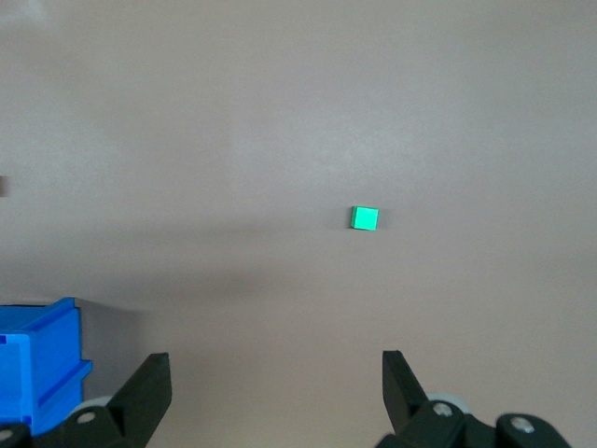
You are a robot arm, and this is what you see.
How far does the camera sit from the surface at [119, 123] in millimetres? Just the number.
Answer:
595
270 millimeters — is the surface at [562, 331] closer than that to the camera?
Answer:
No.
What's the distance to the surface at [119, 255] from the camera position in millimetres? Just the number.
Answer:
624
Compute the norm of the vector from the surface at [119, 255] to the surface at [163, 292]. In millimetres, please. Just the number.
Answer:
99
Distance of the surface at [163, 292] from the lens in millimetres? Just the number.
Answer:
634
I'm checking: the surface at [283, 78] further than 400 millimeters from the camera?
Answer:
Yes.
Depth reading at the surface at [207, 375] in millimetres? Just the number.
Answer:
655
